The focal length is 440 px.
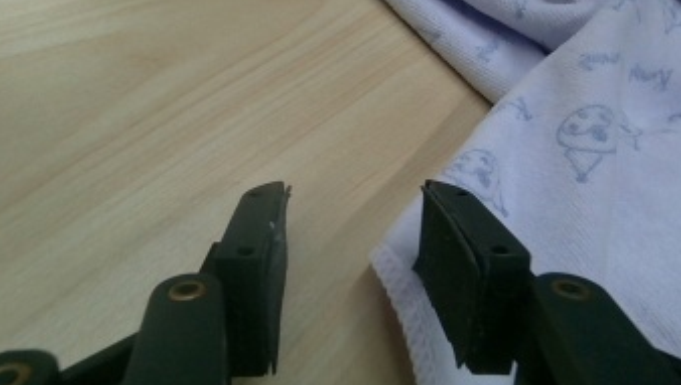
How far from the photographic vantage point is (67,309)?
0.321ft

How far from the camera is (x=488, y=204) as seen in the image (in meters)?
0.133

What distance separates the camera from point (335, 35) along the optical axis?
18.3 centimetres

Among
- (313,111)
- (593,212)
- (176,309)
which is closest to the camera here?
(176,309)

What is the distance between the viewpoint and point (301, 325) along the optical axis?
118 mm

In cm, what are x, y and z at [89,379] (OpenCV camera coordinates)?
(-3.6, 2.7, 5.9)

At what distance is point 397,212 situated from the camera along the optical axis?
0.488 feet

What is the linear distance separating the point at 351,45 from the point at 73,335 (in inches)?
5.71

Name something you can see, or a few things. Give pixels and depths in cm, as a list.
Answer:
- printed towel (611, 150): 14.6 cm

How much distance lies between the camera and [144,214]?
0.116 meters

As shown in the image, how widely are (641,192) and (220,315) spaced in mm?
168

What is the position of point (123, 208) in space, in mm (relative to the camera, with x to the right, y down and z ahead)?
(-59, 4, 114)

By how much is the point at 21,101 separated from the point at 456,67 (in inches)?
6.55

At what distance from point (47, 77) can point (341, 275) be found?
4.19 inches

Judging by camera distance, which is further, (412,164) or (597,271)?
(412,164)

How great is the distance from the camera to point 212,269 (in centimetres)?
7.6

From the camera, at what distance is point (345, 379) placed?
0.115m
